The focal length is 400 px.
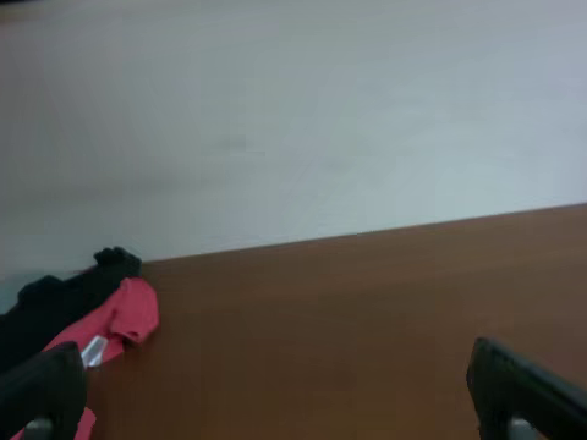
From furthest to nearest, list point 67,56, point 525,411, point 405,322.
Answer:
point 67,56, point 405,322, point 525,411

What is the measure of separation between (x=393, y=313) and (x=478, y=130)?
0.321 meters

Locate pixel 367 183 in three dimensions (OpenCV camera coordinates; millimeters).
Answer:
(113, -55, 613)

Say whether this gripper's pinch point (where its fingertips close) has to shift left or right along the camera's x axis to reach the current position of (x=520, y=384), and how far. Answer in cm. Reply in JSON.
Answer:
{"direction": "right", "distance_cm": 4.8}

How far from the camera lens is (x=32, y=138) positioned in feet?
1.780

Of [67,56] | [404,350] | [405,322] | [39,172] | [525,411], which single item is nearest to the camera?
[525,411]

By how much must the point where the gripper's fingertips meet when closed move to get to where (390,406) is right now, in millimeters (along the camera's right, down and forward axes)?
(87, 125, 244)

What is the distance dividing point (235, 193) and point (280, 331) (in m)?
0.241

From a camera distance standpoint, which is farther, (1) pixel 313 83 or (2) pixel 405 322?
(1) pixel 313 83

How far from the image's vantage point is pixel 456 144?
0.600m

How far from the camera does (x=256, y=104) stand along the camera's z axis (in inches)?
21.68

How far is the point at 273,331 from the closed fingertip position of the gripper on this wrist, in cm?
35.9

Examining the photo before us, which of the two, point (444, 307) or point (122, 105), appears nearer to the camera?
point (444, 307)

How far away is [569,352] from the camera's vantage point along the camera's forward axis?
373 millimetres

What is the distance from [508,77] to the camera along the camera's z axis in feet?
1.854

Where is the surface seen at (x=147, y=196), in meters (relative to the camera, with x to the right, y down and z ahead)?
(-0.220, -0.036, 0.590)

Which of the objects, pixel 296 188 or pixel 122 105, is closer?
pixel 122 105

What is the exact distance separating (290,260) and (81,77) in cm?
37.9

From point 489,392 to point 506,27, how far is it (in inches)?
23.24

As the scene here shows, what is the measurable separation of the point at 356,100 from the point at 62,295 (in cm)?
46.2

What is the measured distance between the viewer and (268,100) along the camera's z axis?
55.0 cm

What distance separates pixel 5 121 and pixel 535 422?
2.163ft

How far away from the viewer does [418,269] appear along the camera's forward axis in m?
0.526

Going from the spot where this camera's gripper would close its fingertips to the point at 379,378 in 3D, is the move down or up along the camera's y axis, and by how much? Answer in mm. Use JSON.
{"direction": "down", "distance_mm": 112}

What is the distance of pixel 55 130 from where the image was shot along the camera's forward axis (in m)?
0.541

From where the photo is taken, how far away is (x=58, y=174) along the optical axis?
1.857 ft

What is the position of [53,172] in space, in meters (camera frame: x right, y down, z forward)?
(-0.351, -0.069, 0.565)
